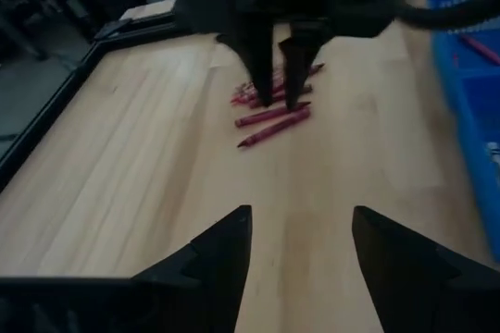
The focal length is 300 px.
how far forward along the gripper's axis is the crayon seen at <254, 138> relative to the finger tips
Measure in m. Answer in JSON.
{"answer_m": 0.228}

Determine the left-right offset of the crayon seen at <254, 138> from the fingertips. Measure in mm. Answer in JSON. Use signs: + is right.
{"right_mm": -37}

